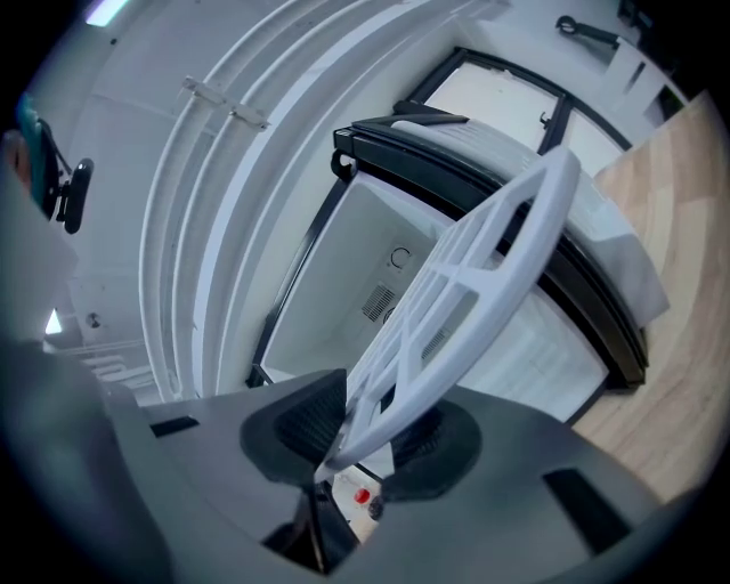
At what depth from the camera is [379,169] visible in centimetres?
17.8

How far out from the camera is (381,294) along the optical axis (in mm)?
402

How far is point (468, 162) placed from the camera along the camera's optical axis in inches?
4.37

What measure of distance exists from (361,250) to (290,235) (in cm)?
74.6

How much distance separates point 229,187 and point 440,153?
0.955 m

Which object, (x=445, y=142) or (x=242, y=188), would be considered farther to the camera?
(x=242, y=188)

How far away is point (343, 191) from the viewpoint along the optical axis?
198 millimetres

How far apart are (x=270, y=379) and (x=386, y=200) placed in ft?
1.187

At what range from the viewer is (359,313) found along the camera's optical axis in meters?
0.427

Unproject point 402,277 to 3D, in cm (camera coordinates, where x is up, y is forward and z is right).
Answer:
(1.8, 38.1, 8.4)

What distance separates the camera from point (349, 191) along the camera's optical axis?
7.71 inches

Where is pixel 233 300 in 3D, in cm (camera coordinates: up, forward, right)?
(-9.8, 96.9, -86.7)

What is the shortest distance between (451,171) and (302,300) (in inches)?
10.04

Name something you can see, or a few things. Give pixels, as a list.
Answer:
- shelf [478,275]

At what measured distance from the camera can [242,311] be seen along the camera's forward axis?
917 mm

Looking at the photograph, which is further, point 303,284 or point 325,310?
point 325,310

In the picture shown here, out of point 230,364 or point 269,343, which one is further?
point 230,364

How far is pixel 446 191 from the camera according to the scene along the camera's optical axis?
128 mm
